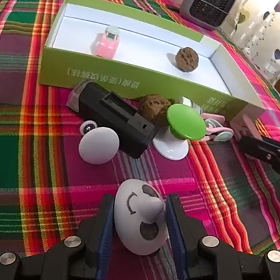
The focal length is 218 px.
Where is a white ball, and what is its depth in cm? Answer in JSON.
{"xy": [97, 147], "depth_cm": 12.7}
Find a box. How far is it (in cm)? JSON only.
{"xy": [125, 77], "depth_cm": 16.7}
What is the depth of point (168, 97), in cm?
19.2
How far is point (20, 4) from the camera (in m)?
0.22
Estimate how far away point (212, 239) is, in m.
0.08
